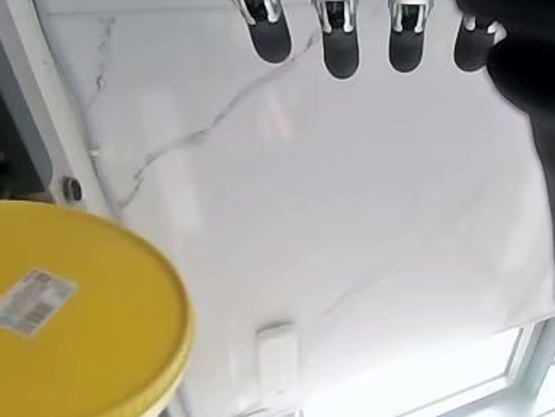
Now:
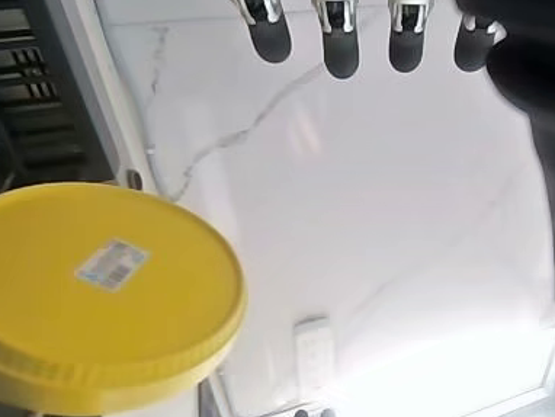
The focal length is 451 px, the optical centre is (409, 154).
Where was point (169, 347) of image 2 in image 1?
[94, 406]
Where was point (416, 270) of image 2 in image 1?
[385, 274]
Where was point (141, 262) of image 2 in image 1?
[67, 297]
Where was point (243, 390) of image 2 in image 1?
[202, 395]
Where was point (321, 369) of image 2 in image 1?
[284, 375]
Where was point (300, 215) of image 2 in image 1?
[263, 220]
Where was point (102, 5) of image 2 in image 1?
out of view
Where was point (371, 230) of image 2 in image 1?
[339, 234]
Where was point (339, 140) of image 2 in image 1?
[306, 142]
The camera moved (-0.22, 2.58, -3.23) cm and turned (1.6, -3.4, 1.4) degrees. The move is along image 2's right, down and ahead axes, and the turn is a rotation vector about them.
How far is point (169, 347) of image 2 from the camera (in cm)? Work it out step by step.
In image 1: (94, 406)
Lens distortion: small
With the camera's turn undone = (94, 406) rotated by (-1.6, 3.4, -1.4) degrees = (134, 420)
Disparity in y = 420 - 347 = 73 px
Pixels from centre = 420 - 154 = 266 px
Depth = (focal length * move down - pixels from centre * move ahead) / disparity = (451 * 2.58 - 266 * (-3.23)) / 73 = (1163.58 - (-859.18)) / 73 = 2022.76 / 73 = 27.7 cm
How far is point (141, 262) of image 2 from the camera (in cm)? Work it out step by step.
In image 1: (67, 297)
Lens distortion: small
With the camera's turn undone = (67, 297) rotated by (-1.6, 3.4, -1.4) degrees = (108, 312)
Disparity in y = 312 - 262 = 50 px
Pixels from centre = 312 - 154 = 158 px
Depth = (focal length * move down - pixels from centre * move ahead) / disparity = (451 * 2.58 - 158 * (-3.23)) / 50 = (1163.58 - (-510.34)) / 50 = 1673.92 / 50 = 33.5 cm
